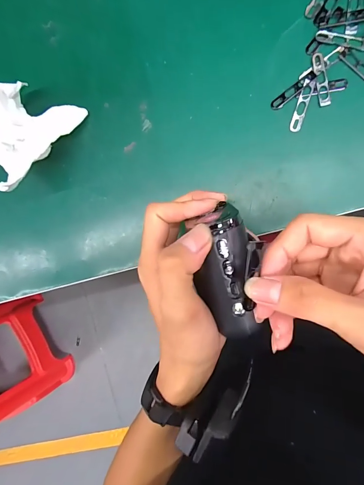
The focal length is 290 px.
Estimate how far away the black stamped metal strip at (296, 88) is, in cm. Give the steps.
Endpoints: (272, 109), (314, 73)
True span ≈ 4.8 cm
Span in the image = sqrt((314 - 272)^2 + (109 - 73)^2) = 55 px
Depth = focal length * true span / span in the image = 290 * 4.8 / 55 = 25.3 cm
